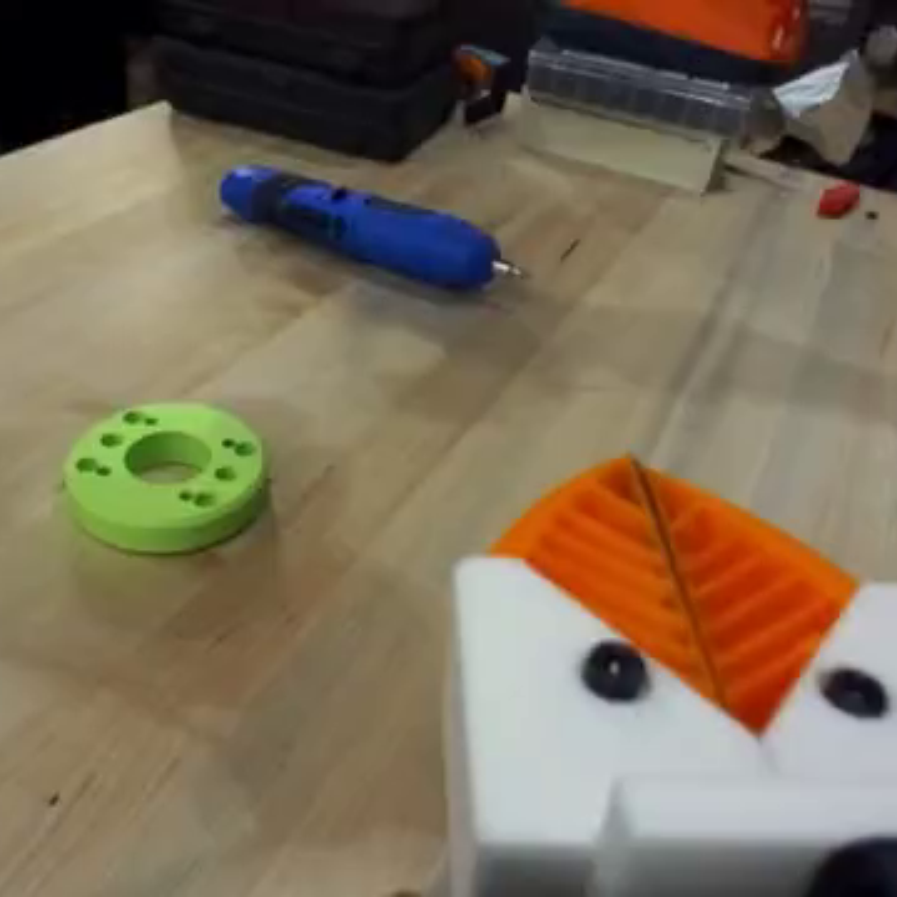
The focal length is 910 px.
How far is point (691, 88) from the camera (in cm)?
77.7
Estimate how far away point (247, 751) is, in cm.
32.1
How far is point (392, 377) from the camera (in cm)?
52.2
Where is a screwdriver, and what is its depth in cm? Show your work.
Location: (355, 225)
Edge pixels: (223, 178), (509, 273)
Size in the image = sqrt((509 - 223)^2 + (273 - 178)^2) = 301 px
Real size: about 21.5 cm
Depth = focal length * real size / size in the image = 910 * 21.5 / 301 = 65.0 cm
